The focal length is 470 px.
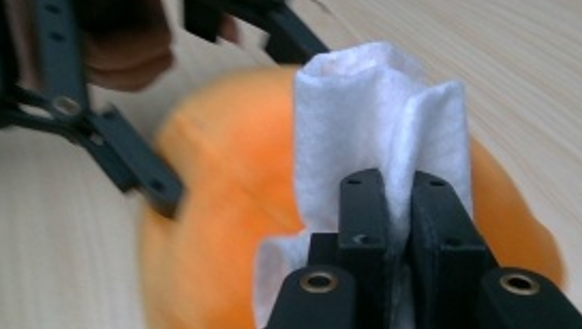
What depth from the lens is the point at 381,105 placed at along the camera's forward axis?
0.106 m

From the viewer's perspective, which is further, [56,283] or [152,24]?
[56,283]

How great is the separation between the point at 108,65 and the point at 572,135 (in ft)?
0.753

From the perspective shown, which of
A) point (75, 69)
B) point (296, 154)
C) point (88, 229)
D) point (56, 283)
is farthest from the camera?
point (88, 229)

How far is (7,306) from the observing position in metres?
0.230

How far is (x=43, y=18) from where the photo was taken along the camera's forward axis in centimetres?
15.4

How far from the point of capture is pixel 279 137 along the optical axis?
121 millimetres

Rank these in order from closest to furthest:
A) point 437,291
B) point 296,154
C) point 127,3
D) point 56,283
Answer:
point 437,291 < point 296,154 < point 127,3 < point 56,283

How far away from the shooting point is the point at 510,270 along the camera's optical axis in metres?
0.069

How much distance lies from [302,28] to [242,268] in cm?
10.2

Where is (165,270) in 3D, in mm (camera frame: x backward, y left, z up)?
(-124, 32, -28)

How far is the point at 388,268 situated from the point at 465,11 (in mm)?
310

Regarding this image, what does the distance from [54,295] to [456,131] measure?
20.6cm

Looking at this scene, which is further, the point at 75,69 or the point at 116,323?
the point at 116,323

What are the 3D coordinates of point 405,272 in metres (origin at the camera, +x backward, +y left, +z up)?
(-0.089, -0.023, -0.021)

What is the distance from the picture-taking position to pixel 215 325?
0.107m

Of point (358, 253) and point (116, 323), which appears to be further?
point (116, 323)

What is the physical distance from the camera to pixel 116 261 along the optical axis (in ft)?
0.772

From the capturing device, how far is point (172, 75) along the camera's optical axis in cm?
34.3

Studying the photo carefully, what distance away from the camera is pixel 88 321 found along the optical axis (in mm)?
215

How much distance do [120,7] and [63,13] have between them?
0.162 ft

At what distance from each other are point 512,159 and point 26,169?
0.921ft

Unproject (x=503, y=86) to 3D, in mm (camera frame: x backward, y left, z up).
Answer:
(-270, -129, 48)
